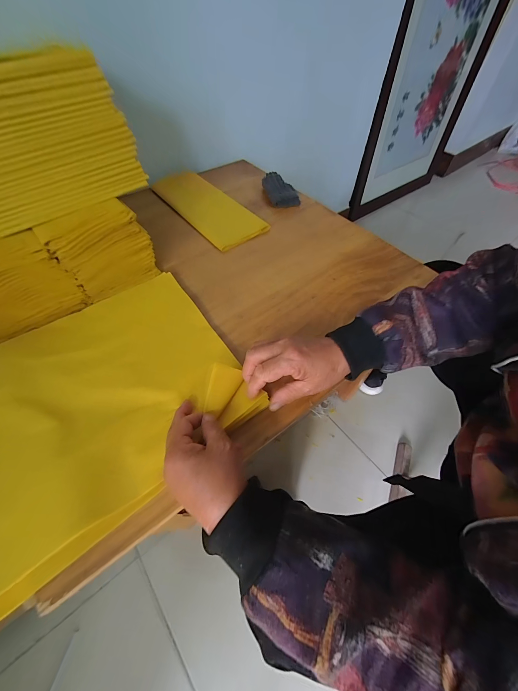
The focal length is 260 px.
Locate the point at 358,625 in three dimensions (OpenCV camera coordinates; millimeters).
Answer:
(67, 189, 175)

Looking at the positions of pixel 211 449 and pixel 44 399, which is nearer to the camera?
pixel 211 449

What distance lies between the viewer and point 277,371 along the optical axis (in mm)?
280

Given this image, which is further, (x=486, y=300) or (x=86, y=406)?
(x=86, y=406)

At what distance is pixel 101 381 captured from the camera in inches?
12.97

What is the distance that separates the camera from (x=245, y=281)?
450 mm

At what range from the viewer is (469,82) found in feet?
4.175

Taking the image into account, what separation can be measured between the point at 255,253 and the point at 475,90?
1.818m

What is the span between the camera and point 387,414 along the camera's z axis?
74.9cm

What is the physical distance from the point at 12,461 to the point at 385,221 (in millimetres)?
1725

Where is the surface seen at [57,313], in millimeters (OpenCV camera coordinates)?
(-309, -50, 397)

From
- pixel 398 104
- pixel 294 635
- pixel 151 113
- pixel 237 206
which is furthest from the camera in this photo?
pixel 398 104

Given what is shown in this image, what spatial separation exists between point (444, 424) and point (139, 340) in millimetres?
786

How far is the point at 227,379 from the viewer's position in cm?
31.2

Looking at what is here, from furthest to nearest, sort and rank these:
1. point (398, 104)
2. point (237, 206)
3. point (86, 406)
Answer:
point (398, 104) → point (237, 206) → point (86, 406)

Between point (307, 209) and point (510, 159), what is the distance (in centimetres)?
213.7

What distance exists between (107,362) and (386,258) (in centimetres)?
50.2

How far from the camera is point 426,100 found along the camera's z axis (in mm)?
1161

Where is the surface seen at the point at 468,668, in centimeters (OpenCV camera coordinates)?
(12.9, 19.8, 15.9)

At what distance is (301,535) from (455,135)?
210.8 cm

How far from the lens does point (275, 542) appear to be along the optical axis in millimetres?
196

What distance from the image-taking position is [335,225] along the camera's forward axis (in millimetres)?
540
